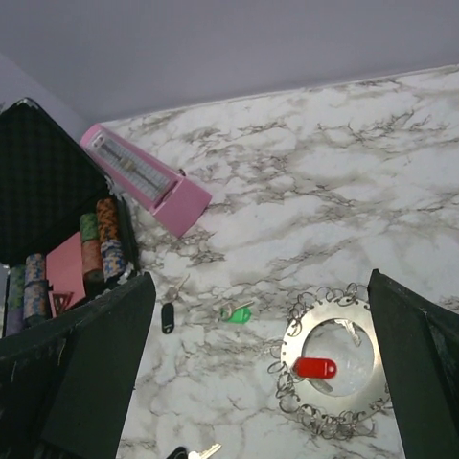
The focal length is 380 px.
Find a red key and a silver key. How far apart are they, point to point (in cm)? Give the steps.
Red key: pixel (309, 368), depth ≈ 43.4 cm
Silver key: pixel (345, 323), depth ≈ 44.5 cm
Offset across the image ≈ 6.6 cm
Depth offset = 44.5 − 43.4 = 1.1 cm
Distance = √(offset across the image² + depth offset²) = √(6.6² + 1.1²) = 6.7 cm
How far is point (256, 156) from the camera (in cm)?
64.3
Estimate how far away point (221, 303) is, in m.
0.538
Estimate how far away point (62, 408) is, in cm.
8.5
